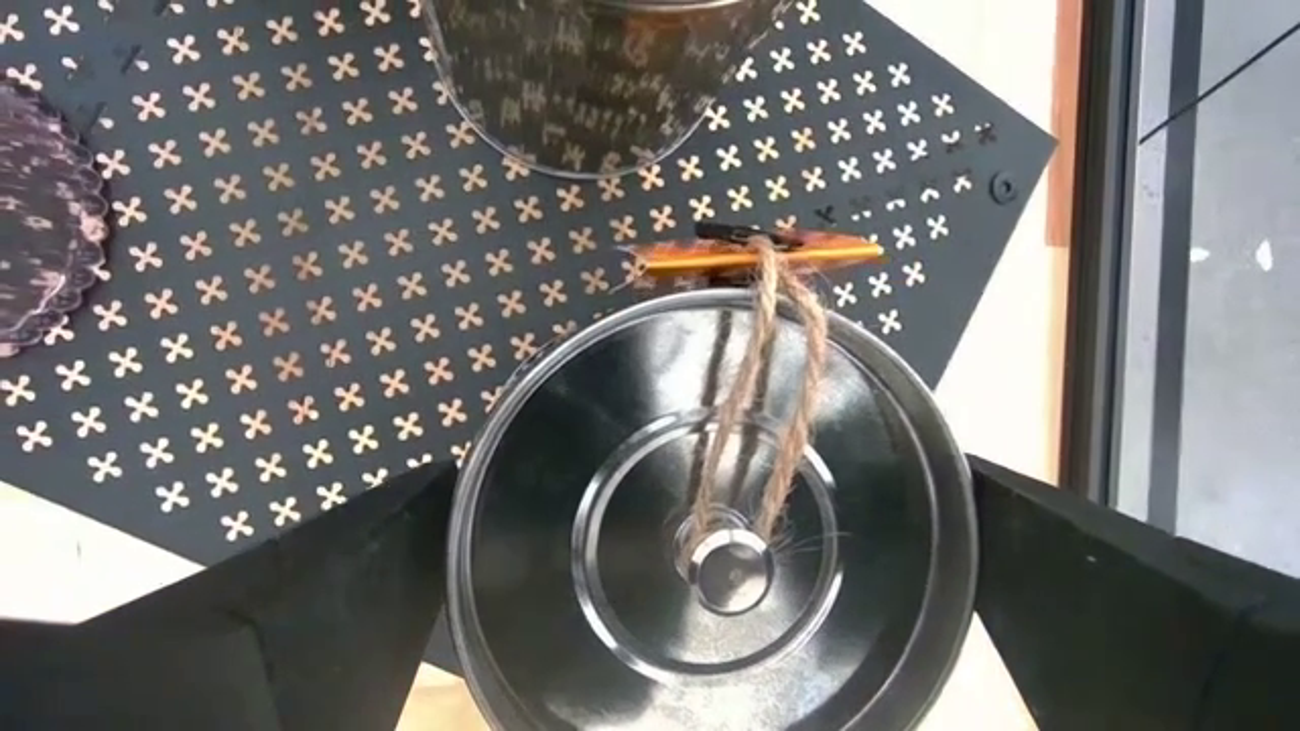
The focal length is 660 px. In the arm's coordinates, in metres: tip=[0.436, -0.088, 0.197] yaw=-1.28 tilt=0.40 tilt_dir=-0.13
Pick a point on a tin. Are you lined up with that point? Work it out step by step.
Tin: at (793, 630)
Where the gripper would land: (707, 482)
Error right in the image: about 0.010 m
Error up in the image: about -0.021 m
Image right, in the arm's axes = (cos(yaw), sin(yaw)) = (cos(-1.28), sin(-1.28)) = (0.287, -0.958)
Image up, in the arm's axes = (-sin(yaw), cos(yaw)) = (0.958, 0.287)
Move = error right * image right + error up * image up = 0.010 * (0.287, -0.958) + (-0.021) * (0.958, 0.287) = (-0.017, -0.016) m
Target = tip + move = (0.436, -0.088) + (-0.017, -0.016) = (0.419, -0.104) m
Distance to move = sqrt((-0.017)^2 + (-0.016)^2) = 0.023 m
Lined up (within 0.02 m)? 0.023 >= 0.02, so no
